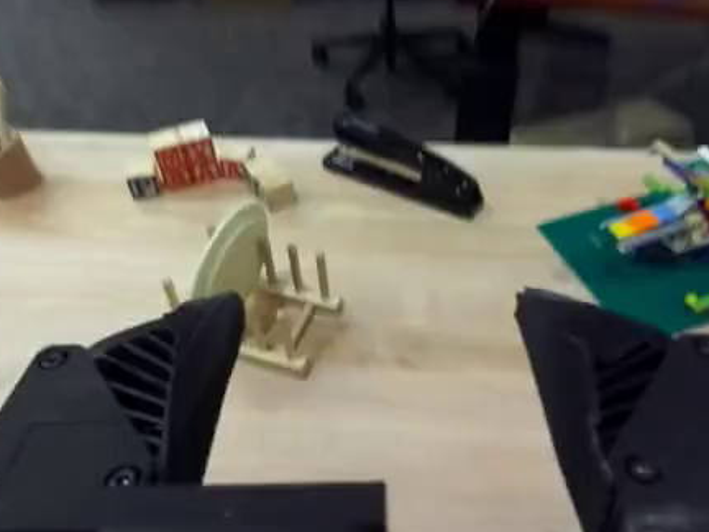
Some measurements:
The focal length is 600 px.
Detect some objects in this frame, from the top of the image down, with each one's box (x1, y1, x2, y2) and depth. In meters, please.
1. black stapler: [323, 113, 483, 218], 0.633 m
2. wooden toy block: [245, 156, 297, 212], 0.614 m
3. wooden toy block: [126, 176, 161, 200], 0.636 m
4. cream plate: [190, 200, 269, 299], 0.451 m

